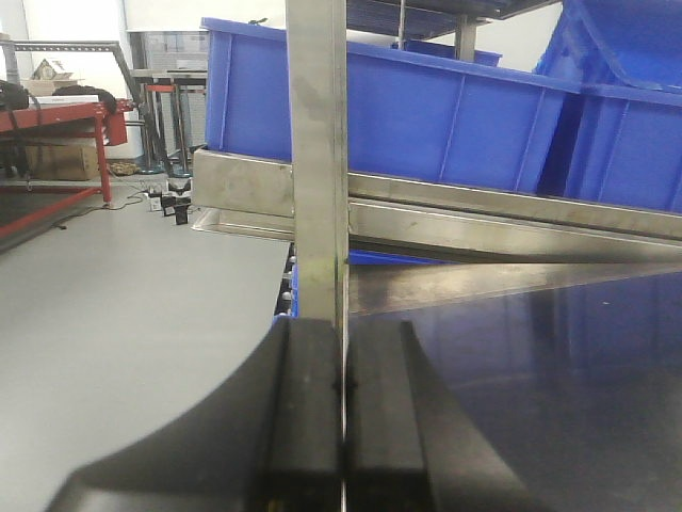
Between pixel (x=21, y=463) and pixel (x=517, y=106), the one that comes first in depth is pixel (x=517, y=106).
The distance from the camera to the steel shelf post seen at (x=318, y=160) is 59.1 centimetres.
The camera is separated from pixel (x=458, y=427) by 7.9 centimetres.
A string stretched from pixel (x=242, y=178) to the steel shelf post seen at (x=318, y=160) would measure 10.9 centimetres.
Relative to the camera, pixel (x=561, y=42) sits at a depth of 81.9 centimetres.
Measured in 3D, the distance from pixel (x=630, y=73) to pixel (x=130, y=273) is 207.7 centimetres.
